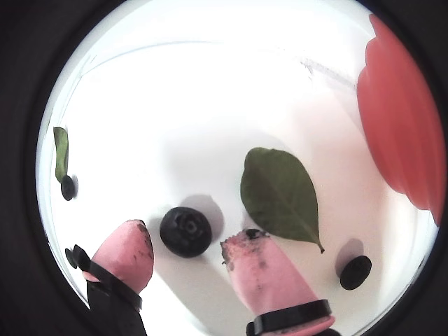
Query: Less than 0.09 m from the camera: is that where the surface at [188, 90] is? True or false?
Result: False
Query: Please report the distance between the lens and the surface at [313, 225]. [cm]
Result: Around 13.8 cm
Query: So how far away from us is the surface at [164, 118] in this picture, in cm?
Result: Around 14.2 cm
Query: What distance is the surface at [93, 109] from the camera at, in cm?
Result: Around 14.5 cm
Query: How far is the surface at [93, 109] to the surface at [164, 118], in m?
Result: Around 0.044 m
